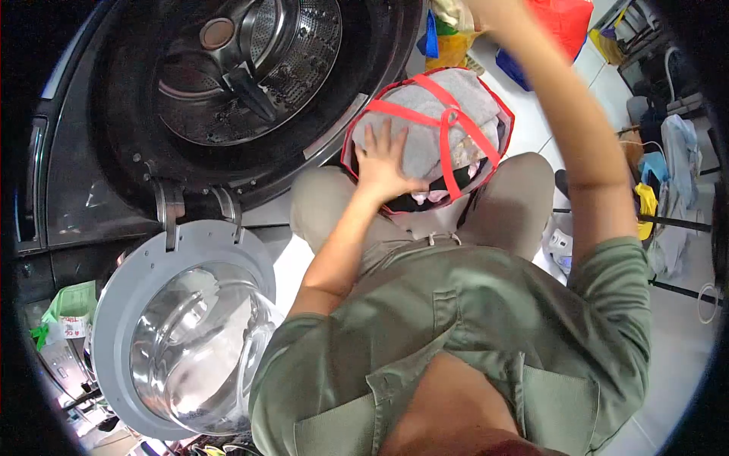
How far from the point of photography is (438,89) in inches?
14.65

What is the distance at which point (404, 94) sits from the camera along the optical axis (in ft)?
1.335

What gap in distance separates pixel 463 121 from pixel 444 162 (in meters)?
0.087

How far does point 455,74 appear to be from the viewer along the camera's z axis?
0.389 m

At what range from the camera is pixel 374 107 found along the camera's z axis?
1.387ft

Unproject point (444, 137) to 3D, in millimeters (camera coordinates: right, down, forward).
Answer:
(123, -171, 368)

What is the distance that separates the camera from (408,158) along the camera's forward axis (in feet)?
1.322

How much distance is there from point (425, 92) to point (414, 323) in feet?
1.325

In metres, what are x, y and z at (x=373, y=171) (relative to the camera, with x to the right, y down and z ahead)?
(0.000, -0.113, 0.401)

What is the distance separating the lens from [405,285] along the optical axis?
26.7 centimetres

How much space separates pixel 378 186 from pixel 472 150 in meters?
0.228

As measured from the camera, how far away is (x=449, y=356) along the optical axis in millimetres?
187

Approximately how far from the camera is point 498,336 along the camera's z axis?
7.07 inches

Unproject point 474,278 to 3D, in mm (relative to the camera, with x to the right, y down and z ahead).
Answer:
(114, 48, 244)

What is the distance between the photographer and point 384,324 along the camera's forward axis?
22.4 cm
